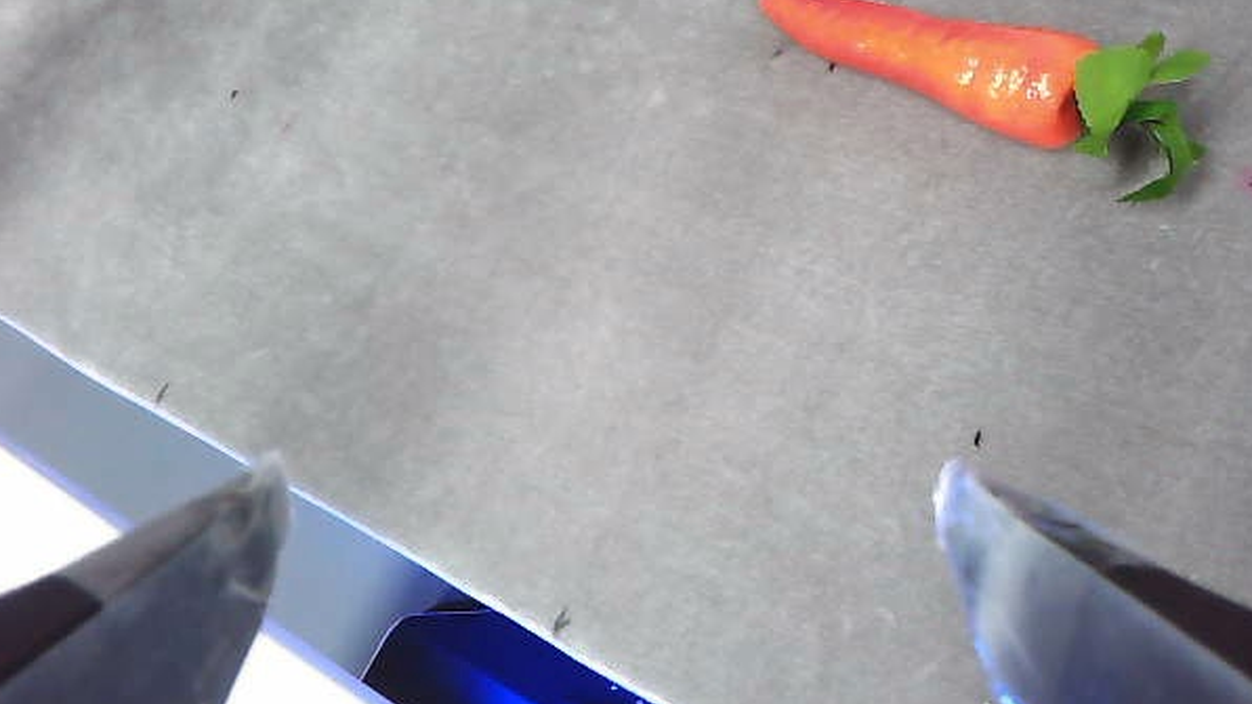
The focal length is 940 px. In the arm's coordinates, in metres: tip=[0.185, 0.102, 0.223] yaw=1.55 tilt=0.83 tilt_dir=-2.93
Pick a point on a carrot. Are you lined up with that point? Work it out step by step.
Carrot: pixel (1040, 87)
Going straight down, the gripper lands at: (766, 638)
Gap right in the picture ≈ 0.109 m
Gap up in the picture ≈ 0.175 m
Picture right, in the arm's axes = (cos(yaw), sin(yaw)) = (cos(1.55), sin(1.55)) = (0.021, 1.000)
Picture up, in the arm's axes = (-sin(yaw), cos(yaw)) = (-1.000, 0.021)
Move = gap right · picture right + gap up · picture up = 0.109 · (0.021, 1.000) + 0.175 · (-1.000, 0.021) = (-0.173, 0.113) m
New position = tip + move = (0.185, 0.102) + (-0.173, 0.113) = (0.012, 0.215) m
Distance to move = √((-0.173)² + 0.113²) = 0.207 m
Lined up (within 0.02 m)? 0.207 ≥ 0.02, so no
